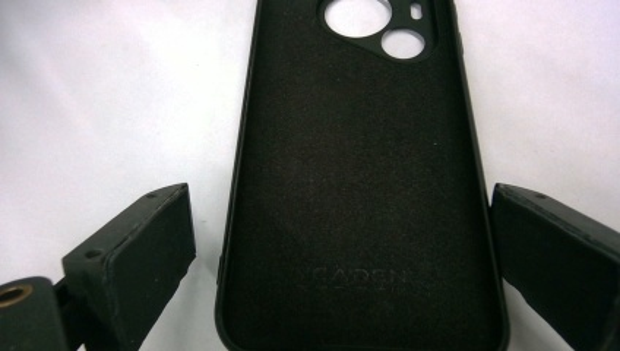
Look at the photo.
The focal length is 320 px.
**Question:** Say how far the surface at (395, 263) is from the surface at (433, 227). Answer in a sentence.
**Answer:** Taking depth into account, the surface at (395, 263) and the surface at (433, 227) are 2.6 centimetres apart.

**Question:** How far from the camera would you say the surface at (433, 227) is? Answer in a sentence.
**Answer:** Along the camera's viewing axis, the surface at (433, 227) is 10.1 centimetres out.

**Question:** Which one is closer to the lens, the surface at (566, 187) or the surface at (152, 302), in this image? Answer in a sentence.
**Answer:** Out of the surface at (566, 187) and the surface at (152, 302), closest to the camera is the surface at (152, 302).

**Question:** How far from the camera would you say the surface at (233, 304) is? Answer in a sentence.
**Answer:** The distance between the lens and the surface at (233, 304) is 9.6 centimetres.

**Question:** How far is the surface at (575, 278) from the surface at (233, 304)? Answer in a sentence.
**Answer:** Between the surface at (575, 278) and the surface at (233, 304), the distance is 8.6 centimetres.

**Question:** Distance of the surface at (152, 302) relative to the surface at (566, 187)? Answer in a sentence.
**Answer:** The direct distance between the surface at (566, 187) and the surface at (152, 302) works out to 12.4 centimetres.

